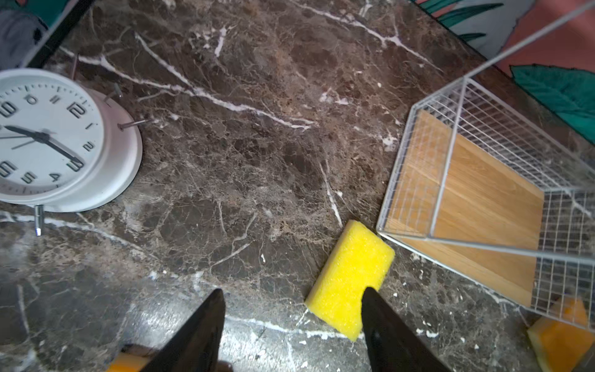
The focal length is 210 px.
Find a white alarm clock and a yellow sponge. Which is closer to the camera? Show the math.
White alarm clock: at (58, 142), depth ≈ 17.5 cm
Yellow sponge: at (348, 276), depth ≈ 25.4 cm
Compare the depths: 17.5 < 25.4
Answer: white alarm clock
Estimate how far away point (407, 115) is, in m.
0.330
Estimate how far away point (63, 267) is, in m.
0.201
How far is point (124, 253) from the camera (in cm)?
21.5
